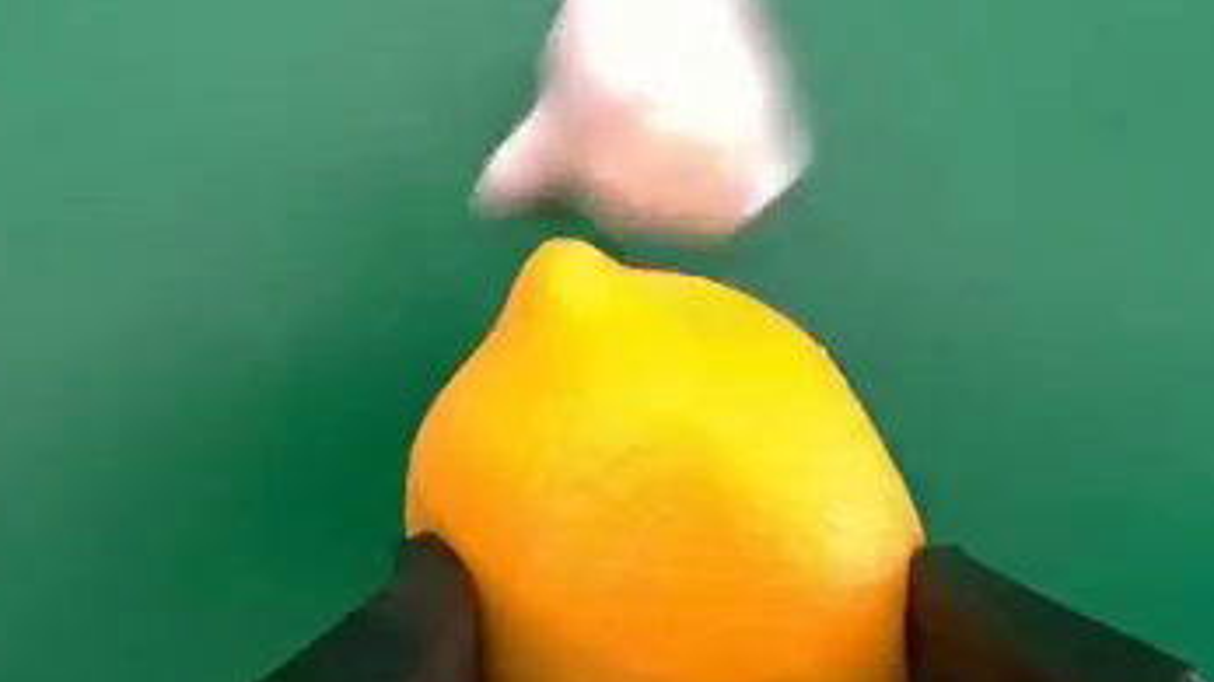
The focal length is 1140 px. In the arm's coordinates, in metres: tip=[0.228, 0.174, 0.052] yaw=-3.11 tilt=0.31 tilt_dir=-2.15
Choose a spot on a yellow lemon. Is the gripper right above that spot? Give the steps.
Yellow lemon: pixel (666, 578)
Spot straight below the gripper: (681, 610)
Error right in the picture ≈ -0.005 m
Error up in the picture ≈ 0.006 m
Picture right, in the arm's axes = (cos(yaw), sin(yaw)) = (cos(-3.11), sin(-3.11)) = (-1.000, -0.032)
Picture up, in the arm's axes = (-sin(yaw), cos(yaw)) = (0.032, -1.000)
Move = error right × picture right + error up × picture up = -0.005 × (-1.000, -0.032) + 0.006 × (0.032, -1.000) = (0.005, -0.006) m
Target = tip + move = (0.228, 0.174) + (0.005, -0.006) = (0.233, 0.168) m
Length of the move = √(0.005² + (-0.006)²) = 0.008 m
Lined up (within 0.02 m)? 0.008 < 0.02, so yes
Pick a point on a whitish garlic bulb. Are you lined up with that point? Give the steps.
Whitish garlic bulb: pixel (652, 71)
Spot straight below the gripper: (681, 610)
Error right in the picture ≈ 0.004 m
Error up in the picture ≈ 0.056 m
Picture right, in the arm's axes = (cos(yaw), sin(yaw)) = (cos(-3.11), sin(-3.11)) = (-1.000, -0.032)
Picture up, in the arm's axes = (-sin(yaw), cos(yaw)) = (0.032, -1.000)
Move = error right × picture right + error up × picture up = 0.004 × (-1.000, -0.032) + 0.056 × (0.032, -1.000) = (-0.002, -0.056) m
Target = tip + move = (0.228, 0.174) + (-0.002, -0.056) = (0.226, 0.118) m
Length of the move = √((-0.002)² + (-0.056)²) = 0.056 m
Lined up (within 0.02 m)? 0.056 ≥ 0.02, so no
